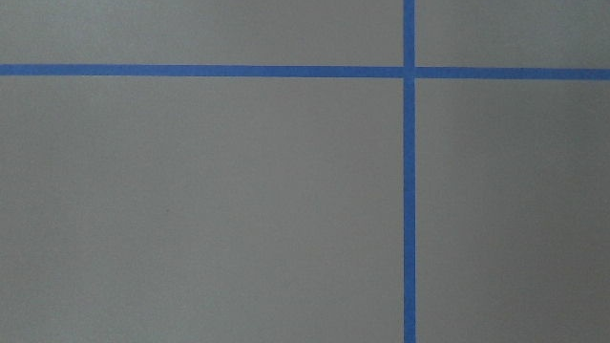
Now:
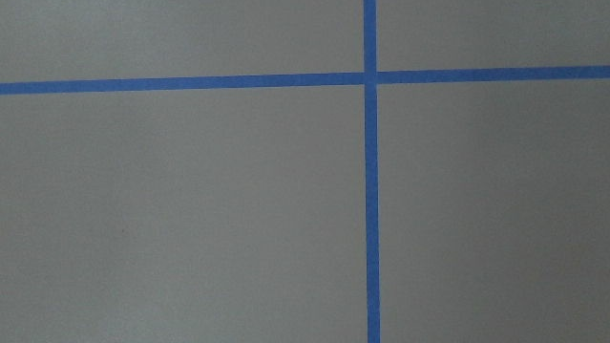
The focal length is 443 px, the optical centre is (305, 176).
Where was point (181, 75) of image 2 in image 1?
[229, 63]
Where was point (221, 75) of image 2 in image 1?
[268, 65]
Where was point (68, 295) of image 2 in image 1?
[108, 276]
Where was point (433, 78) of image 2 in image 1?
[467, 75]
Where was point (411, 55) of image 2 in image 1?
[447, 53]
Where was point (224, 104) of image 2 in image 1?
[270, 92]
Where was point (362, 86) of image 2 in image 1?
[401, 79]
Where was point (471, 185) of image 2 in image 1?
[500, 174]
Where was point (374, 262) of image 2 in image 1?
[411, 244]
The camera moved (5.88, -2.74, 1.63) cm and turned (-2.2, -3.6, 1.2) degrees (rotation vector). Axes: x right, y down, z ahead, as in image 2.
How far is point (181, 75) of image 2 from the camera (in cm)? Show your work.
Match in image 1: (229, 63)
Lens distortion: small
With the camera's turn undone = (229, 63) rotated by (2.2, 3.6, -1.2) degrees = (254, 47)
Parallax in x = 254 - 181 = 73 px
Pixels from centre = 254 - 305 = -51 px
Depth = (focal length · move right - pixels from centre · move ahead) / parallax = (443 · 5.88 - (-51) · 1.63) / 73 = (2604.84 - (-83.13)) / 73 = 2687.97 / 73 = 36.8 cm
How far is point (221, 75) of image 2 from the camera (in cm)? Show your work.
Match in image 1: (268, 65)
Lens distortion: small
With the camera's turn undone = (268, 65) rotated by (2.2, 3.6, -1.2) degrees = (293, 48)
Parallax in x = 293 - 221 = 72 px
Pixels from centre = 293 - 305 = -12 px
Depth = (focal length · move right - pixels from centre · move ahead) / parallax = (443 · 5.88 - (-12) · 1.63) / 72 = (2604.84 - (-19.56)) / 72 = 2624.4 / 72 = 36.5 cm
